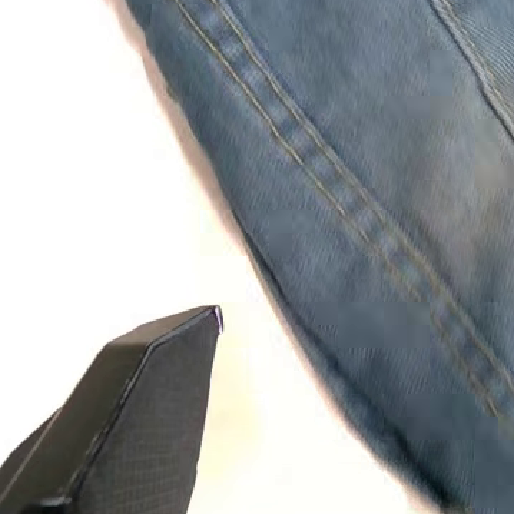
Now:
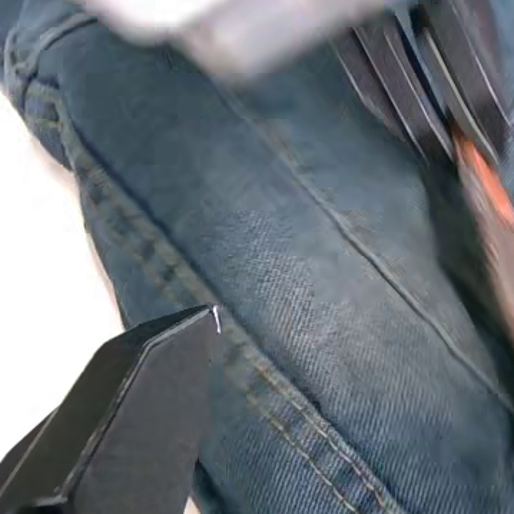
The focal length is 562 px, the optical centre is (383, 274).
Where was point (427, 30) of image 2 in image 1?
out of view
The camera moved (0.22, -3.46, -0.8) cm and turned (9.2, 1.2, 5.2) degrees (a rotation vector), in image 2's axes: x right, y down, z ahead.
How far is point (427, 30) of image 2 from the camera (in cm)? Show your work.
In image 1: out of view, so can't triangulate
Depth ~ 14.5 cm
